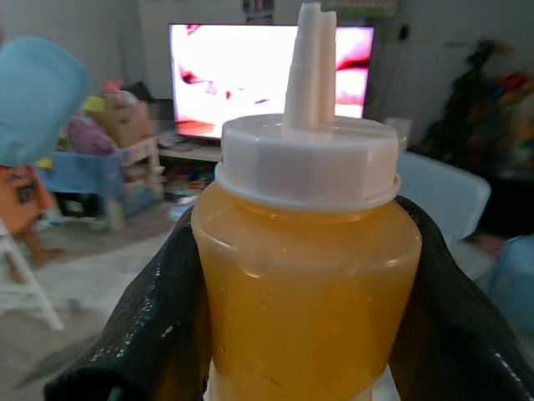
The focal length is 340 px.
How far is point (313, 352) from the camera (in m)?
0.064
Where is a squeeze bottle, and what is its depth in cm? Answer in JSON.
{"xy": [303, 330], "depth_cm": 6.1}
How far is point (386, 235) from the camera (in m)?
0.063
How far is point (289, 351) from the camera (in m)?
0.064
